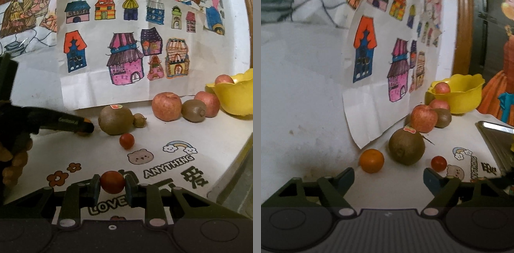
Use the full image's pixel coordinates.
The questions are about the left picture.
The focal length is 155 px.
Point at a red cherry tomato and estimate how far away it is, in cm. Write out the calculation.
Pixel: (112, 181)
Edges: (112, 170), (112, 194)
Size in pixels = 194 - 170 = 24 px
Actual size ≈ 2.0 cm
Distance from the camera = focal length · actual size / size in pixels = 155 · 2.0 / 24 = 12.9 cm
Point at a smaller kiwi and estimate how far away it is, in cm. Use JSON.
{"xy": [194, 110], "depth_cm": 28.5}
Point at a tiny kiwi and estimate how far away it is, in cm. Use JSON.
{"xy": [139, 120], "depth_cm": 28.7}
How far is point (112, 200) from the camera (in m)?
0.167
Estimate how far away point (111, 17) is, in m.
0.223
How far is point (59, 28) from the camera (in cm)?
21.0
